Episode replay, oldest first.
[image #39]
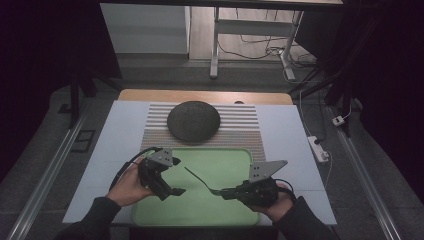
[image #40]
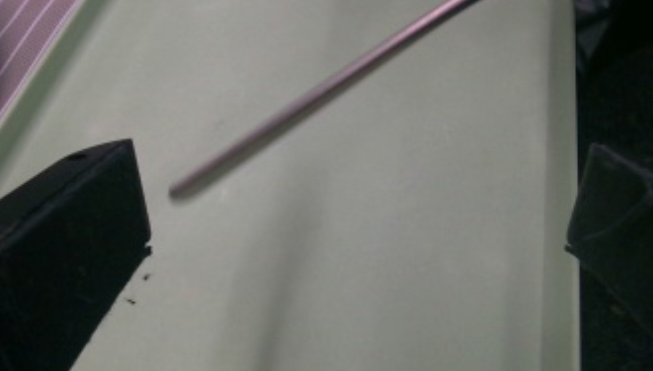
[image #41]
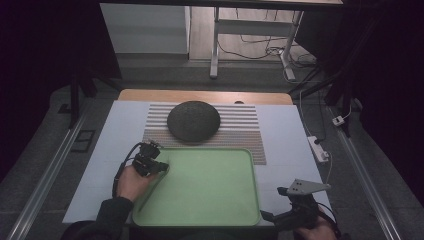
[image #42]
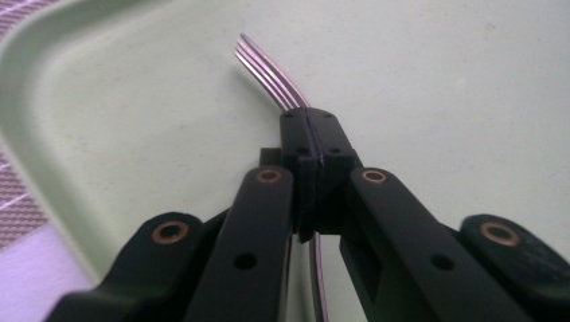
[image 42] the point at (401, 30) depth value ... 13.8 cm
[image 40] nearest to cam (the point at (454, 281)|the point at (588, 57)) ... The point at (454, 281)
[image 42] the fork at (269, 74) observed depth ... 12.1 cm
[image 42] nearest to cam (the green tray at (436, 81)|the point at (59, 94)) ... The point at (59, 94)
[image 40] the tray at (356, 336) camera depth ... 17.9 cm
